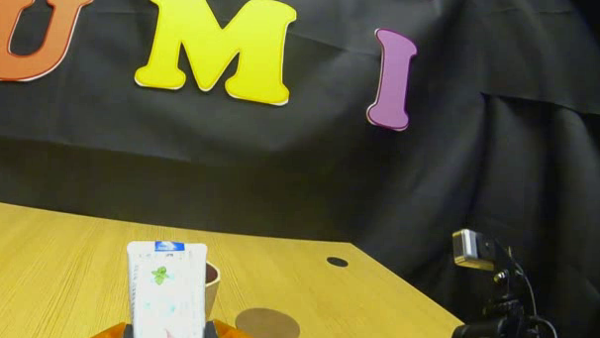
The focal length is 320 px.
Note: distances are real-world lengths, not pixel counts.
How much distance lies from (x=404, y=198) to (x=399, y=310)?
0.39m

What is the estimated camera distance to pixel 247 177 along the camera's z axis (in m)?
0.69

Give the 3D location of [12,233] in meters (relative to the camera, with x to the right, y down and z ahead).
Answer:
(-0.462, 0.118, 0.350)

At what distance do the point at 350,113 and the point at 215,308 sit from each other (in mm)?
576

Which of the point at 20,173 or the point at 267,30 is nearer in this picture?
the point at 20,173

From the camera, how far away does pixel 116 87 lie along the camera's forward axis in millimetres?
558

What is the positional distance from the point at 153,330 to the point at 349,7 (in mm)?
893

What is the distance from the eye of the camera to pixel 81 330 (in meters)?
0.23

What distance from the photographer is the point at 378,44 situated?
0.78 m

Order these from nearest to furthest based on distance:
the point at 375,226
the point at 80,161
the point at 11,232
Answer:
the point at 11,232
the point at 80,161
the point at 375,226

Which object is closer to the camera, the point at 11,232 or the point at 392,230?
the point at 11,232

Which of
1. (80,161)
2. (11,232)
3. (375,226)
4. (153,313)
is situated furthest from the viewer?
(375,226)

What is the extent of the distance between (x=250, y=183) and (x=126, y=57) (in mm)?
417

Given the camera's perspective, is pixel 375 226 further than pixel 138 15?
Yes

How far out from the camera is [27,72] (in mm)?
465

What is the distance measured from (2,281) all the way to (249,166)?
53.8 cm

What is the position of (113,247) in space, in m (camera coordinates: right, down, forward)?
(-0.301, 0.148, 0.439)

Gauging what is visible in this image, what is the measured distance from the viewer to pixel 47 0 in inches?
18.30

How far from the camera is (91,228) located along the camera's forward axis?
48.0cm

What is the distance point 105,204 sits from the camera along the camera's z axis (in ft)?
1.87

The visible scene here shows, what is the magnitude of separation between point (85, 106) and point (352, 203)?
67.5 centimetres

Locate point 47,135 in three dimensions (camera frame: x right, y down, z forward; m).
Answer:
(-0.507, -0.095, 0.496)

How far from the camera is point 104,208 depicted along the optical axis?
57.0 cm
